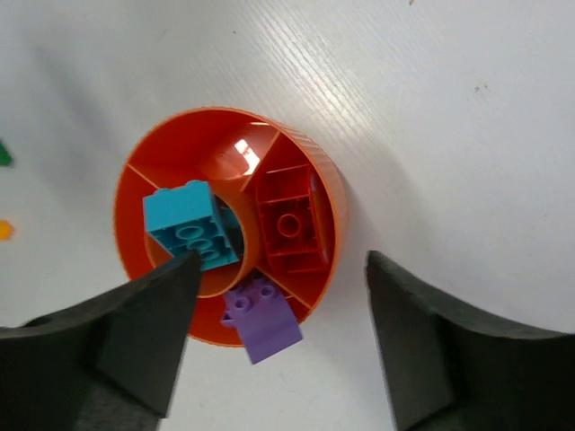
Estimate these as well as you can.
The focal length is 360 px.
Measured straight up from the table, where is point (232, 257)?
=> Approx. 10.6cm
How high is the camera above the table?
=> Approx. 28.7cm
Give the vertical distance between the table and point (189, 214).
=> Approx. 14.2cm
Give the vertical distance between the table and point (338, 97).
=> Approx. 0.0cm
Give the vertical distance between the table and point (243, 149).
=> Approx. 2.0cm
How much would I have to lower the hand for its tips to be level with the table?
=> Approx. 14.6cm
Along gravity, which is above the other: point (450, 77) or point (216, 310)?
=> Point (216, 310)
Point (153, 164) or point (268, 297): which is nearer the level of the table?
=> Point (153, 164)
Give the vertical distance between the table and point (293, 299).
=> Approx. 8.3cm
